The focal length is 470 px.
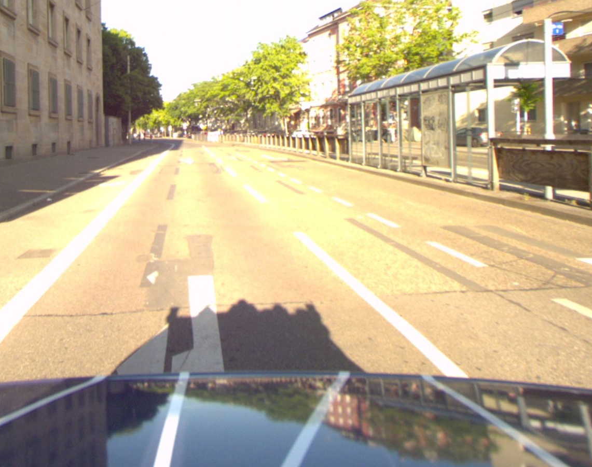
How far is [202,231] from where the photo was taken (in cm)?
780

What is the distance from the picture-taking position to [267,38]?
6406 centimetres

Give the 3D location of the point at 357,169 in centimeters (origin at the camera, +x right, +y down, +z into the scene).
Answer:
(192, -219, 1663)

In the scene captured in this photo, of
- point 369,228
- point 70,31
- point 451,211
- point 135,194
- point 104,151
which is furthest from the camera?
point 104,151

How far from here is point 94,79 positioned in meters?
33.1

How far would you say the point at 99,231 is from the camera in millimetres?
7574

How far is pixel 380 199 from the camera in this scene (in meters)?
11.0

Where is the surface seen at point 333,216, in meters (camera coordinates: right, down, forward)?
(0.60, -0.34, 9.14)

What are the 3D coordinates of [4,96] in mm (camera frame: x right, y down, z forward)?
(-11475, -5172, 16121)

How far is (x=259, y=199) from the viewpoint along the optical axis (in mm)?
10991

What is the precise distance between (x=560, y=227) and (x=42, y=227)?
8356 mm

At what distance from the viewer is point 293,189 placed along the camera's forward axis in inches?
505

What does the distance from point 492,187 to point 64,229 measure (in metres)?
8.39

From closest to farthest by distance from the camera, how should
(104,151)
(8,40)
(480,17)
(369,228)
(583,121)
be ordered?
(369,228) < (8,40) < (104,151) < (583,121) < (480,17)

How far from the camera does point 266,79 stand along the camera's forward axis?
62018 mm

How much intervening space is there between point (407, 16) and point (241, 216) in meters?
43.0

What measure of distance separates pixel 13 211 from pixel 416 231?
24.7 feet

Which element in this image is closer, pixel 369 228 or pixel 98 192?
pixel 369 228

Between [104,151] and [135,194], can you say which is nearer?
[135,194]

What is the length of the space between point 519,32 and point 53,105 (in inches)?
1401

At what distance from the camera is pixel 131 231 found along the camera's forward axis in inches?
302

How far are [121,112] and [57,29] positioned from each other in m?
28.8

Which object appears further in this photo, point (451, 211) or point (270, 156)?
point (270, 156)
